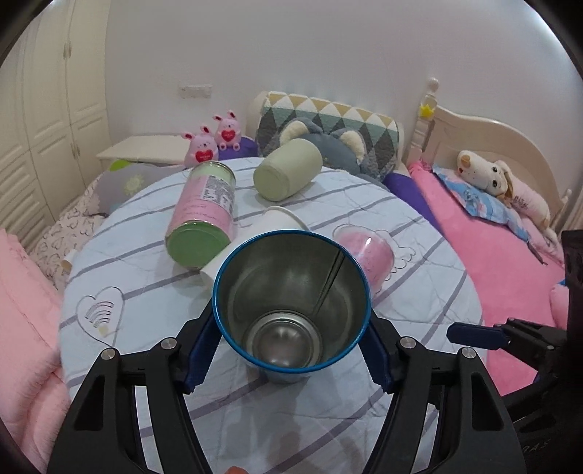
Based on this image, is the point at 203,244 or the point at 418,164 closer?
the point at 203,244

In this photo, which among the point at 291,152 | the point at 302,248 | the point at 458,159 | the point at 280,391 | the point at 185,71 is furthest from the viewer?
the point at 185,71

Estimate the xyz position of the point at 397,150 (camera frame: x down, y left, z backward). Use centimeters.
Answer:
(-41.6, -51.6, -89.1)

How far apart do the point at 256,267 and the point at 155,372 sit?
70 mm

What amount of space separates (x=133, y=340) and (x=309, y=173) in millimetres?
316

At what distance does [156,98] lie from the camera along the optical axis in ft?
3.58

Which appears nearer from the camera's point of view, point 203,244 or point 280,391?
point 280,391

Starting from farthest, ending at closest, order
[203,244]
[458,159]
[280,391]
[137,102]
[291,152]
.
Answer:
[137,102], [458,159], [291,152], [203,244], [280,391]

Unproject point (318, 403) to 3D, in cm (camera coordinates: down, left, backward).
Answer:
(12.3, -2.4, -13.4)

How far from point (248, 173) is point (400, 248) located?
0.28 metres

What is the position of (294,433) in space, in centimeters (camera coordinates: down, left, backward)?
(13.7, -0.6, -11.5)

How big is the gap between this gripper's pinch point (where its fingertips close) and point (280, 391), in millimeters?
79

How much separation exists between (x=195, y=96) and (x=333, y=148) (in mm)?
919

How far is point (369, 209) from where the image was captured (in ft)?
1.13

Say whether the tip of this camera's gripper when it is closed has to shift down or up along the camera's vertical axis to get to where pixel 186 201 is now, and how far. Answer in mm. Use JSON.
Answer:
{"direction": "up", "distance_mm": 72}

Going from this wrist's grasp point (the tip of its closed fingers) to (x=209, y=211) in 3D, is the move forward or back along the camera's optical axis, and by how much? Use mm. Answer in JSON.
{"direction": "forward", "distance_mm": 63}

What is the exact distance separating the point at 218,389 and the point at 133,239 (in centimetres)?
20.2

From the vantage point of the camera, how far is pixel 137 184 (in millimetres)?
846

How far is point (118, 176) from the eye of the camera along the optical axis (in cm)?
86.7

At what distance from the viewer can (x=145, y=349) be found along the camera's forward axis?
0.14 metres

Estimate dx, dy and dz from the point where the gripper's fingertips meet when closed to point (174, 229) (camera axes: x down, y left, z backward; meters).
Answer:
(-0.044, 0.097, -0.049)

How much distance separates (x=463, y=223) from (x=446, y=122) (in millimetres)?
591

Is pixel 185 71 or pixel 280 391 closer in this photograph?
pixel 280 391

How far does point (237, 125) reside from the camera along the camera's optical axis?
81.2 centimetres

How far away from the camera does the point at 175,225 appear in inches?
7.16

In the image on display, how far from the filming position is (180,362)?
0.06 m

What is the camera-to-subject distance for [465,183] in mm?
797
